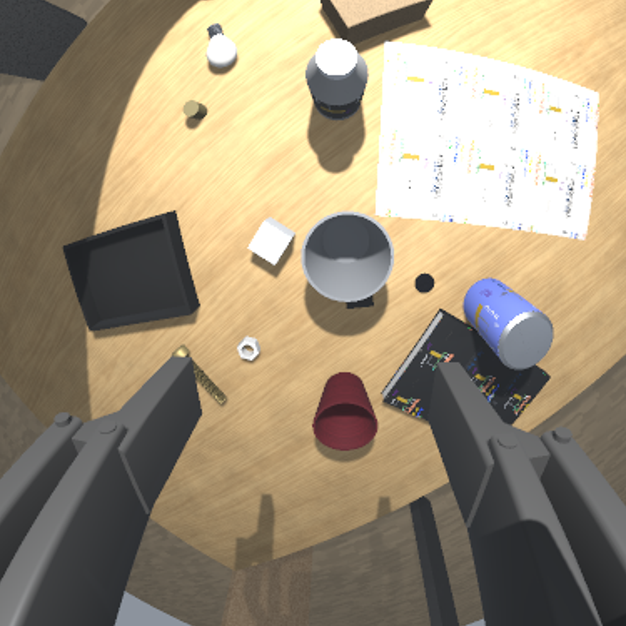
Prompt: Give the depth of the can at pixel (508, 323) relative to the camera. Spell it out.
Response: Three hundred seven millimetres.

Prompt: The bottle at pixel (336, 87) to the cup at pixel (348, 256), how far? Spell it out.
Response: Two hundred three millimetres.

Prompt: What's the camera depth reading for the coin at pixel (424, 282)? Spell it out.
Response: Four hundred seventeen millimetres.

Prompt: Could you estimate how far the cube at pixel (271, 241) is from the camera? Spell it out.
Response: Three hundred seventy-eight millimetres.

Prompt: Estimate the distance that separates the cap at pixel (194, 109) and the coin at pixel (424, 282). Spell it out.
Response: Three hundred thirty-six millimetres.

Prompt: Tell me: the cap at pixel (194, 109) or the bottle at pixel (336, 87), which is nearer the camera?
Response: The bottle.

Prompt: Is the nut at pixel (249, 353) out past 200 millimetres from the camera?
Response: Yes.

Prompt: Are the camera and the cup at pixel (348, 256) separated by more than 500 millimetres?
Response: No.

